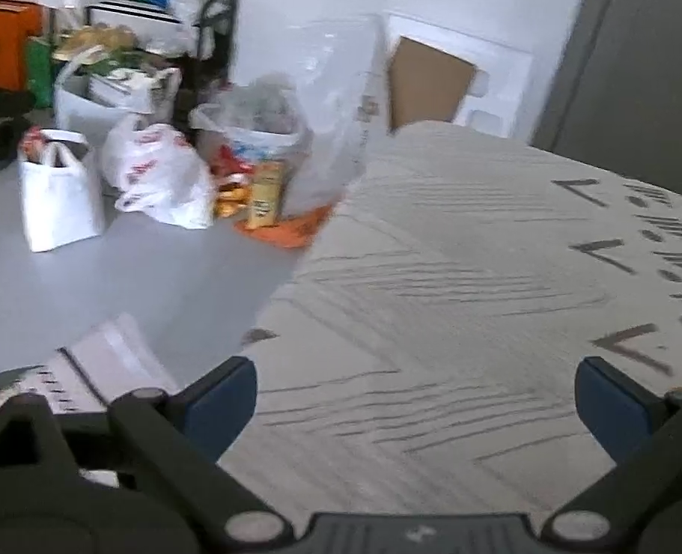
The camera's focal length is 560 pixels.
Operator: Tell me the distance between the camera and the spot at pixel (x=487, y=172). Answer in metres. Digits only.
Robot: 0.39
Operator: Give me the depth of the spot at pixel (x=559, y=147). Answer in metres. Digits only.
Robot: 1.61
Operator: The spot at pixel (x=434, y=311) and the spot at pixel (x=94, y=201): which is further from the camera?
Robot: spot at pixel (x=94, y=201)
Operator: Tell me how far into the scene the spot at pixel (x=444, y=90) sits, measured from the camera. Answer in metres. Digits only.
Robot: 1.55
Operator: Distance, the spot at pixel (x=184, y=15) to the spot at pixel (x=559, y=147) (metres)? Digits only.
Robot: 1.21
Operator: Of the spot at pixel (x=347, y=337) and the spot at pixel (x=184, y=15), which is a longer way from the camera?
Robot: spot at pixel (x=184, y=15)
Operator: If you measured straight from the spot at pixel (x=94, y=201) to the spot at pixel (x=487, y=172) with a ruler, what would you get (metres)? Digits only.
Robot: 1.14
